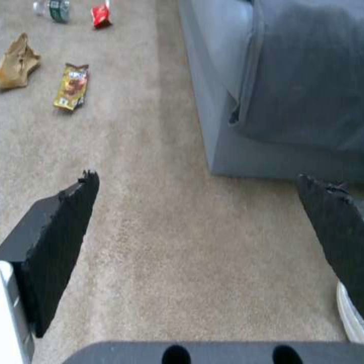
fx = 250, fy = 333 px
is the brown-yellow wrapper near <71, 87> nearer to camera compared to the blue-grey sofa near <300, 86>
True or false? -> false
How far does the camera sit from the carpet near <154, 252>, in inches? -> 18.4in
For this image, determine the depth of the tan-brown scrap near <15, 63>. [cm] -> 74.1cm
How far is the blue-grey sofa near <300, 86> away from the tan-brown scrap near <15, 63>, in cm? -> 79.2cm
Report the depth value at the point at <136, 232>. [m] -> 0.489m
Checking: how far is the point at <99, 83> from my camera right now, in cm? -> 80.6cm
